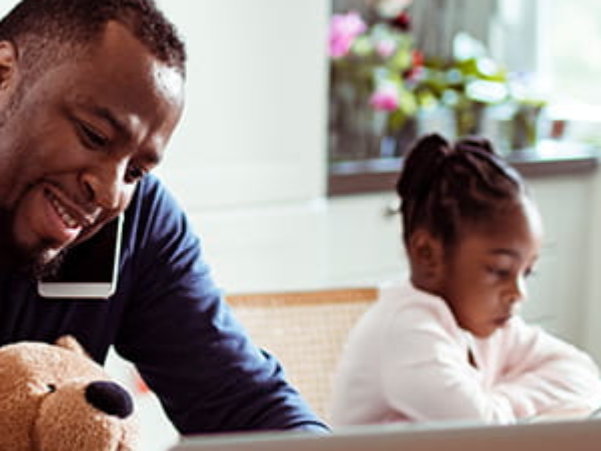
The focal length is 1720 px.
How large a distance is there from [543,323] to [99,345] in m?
3.14

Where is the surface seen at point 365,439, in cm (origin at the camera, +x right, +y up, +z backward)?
(3, -11, -93)

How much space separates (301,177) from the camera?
3690 mm

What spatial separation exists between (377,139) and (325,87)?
1.88 feet

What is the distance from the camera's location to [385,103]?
166 inches

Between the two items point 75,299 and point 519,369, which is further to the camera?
point 519,369

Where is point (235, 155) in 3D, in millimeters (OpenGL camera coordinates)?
(-132, 142, -3489)

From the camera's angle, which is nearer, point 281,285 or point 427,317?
point 427,317

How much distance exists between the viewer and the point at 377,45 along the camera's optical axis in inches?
169

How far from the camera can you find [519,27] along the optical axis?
201 inches

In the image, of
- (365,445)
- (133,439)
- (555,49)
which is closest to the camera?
(365,445)

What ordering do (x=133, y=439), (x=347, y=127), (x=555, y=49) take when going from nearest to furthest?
(x=133, y=439), (x=347, y=127), (x=555, y=49)

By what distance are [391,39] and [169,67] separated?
281 cm

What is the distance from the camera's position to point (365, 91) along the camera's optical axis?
424cm

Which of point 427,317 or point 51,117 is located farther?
point 427,317

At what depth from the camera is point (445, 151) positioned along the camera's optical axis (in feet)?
7.48

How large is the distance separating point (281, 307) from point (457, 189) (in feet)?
0.96

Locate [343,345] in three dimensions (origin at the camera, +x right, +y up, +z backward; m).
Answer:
(0.06, -0.17, -2.39)

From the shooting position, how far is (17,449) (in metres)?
1.33

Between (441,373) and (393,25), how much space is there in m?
2.55

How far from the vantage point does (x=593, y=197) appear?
15.9ft

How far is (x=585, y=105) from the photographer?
16.9 ft

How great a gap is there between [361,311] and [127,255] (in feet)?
2.55
